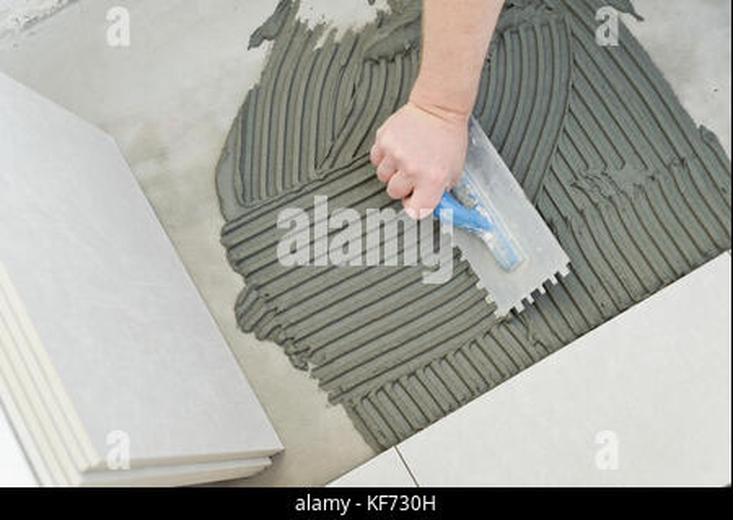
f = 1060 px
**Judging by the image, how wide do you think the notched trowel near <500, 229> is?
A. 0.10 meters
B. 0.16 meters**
A

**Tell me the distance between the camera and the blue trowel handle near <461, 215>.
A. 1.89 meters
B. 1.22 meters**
B

